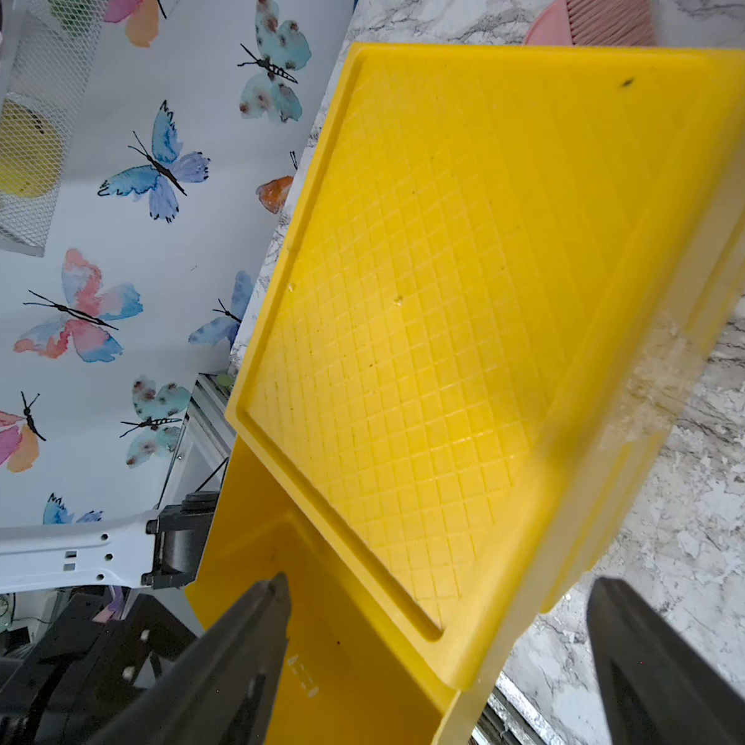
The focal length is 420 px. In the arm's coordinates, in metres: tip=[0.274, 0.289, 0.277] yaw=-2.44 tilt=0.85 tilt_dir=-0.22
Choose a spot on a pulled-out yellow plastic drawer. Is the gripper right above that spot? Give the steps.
Pulled-out yellow plastic drawer: at (512, 270)
Going straight down, the gripper lands at: (518, 559)
Gap right in the image ~ 0.003 m
Gap up in the image ~ 0.093 m
Image right, in the arm's axes = (cos(yaw), sin(yaw)) = (cos(-2.44), sin(-2.44)) = (-0.764, -0.645)
Image up, in the arm's axes = (-sin(yaw), cos(yaw)) = (0.645, -0.764)
Move = gap right * image right + gap up * image up = 0.003 * (-0.764, -0.645) + 0.093 * (0.645, -0.764) = (0.058, -0.073) m
New position = tip + move = (0.274, 0.289) + (0.058, -0.073) = (0.332, 0.216) m
Distance to move = sqrt(0.058**2 + (-0.073)**2) = 0.093 m
Lined up (within 0.02 m)? 0.093 >= 0.02, so no
